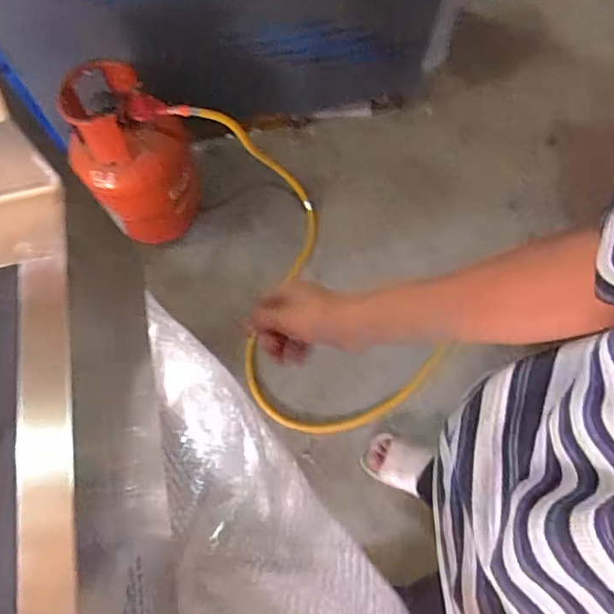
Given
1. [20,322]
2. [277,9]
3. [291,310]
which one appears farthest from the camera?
[277,9]

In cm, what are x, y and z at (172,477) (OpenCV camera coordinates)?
(-19.0, 22.6, 77.8)

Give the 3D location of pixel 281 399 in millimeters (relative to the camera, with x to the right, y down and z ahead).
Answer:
(-78, 225, 1491)

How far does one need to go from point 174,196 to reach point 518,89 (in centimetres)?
131.7

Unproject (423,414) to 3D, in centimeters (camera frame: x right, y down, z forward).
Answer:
(26.8, 24.5, 148.3)

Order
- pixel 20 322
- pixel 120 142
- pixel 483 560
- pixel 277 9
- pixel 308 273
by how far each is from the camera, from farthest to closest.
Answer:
1. pixel 308 273
2. pixel 277 9
3. pixel 120 142
4. pixel 483 560
5. pixel 20 322

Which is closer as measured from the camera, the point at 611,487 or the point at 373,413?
the point at 611,487

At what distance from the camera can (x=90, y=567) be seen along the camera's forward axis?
0.689 m

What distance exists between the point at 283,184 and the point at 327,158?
0.543 ft

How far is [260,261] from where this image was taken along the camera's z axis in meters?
1.685

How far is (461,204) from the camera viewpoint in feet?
5.755

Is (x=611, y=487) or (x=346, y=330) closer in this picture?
(x=611, y=487)

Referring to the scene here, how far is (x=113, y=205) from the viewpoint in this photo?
1319 mm

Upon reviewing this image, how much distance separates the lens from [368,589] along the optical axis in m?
0.762

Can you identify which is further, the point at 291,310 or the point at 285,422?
the point at 285,422

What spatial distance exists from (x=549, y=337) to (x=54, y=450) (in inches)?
16.64

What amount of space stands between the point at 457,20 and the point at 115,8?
1344 mm

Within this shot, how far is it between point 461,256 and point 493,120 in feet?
1.960

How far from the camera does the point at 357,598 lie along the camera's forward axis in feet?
2.394

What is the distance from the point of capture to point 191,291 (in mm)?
1593

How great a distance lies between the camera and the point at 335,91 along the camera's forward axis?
66.92 inches

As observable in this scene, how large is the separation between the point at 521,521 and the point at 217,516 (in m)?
0.394

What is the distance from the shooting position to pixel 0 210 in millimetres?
449
